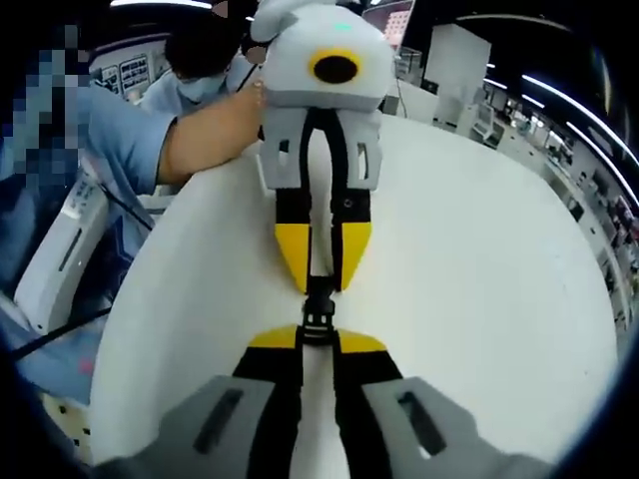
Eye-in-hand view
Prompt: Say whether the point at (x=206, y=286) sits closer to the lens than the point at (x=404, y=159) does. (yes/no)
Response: Yes

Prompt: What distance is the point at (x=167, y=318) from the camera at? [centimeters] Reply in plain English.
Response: The camera sees the point at (x=167, y=318) at a depth of 12.2 cm.

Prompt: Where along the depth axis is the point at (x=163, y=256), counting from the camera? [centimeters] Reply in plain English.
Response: The scene depth at the point at (x=163, y=256) is 15.7 cm.

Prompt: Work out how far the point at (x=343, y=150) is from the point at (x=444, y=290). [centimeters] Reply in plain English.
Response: The distance separating the point at (x=343, y=150) and the point at (x=444, y=290) is roughly 14.0 cm.

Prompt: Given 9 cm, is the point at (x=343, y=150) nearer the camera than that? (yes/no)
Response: No

